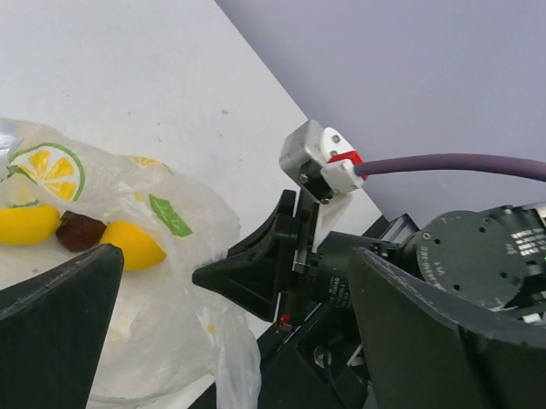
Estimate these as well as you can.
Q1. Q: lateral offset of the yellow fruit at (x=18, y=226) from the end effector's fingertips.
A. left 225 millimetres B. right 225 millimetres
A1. A

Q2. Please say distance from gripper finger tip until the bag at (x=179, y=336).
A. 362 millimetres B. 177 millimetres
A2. A

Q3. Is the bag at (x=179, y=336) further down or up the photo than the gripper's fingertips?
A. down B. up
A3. A

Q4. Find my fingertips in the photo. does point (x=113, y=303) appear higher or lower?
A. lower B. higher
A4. A

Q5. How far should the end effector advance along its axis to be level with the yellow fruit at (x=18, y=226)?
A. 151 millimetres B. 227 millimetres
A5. A

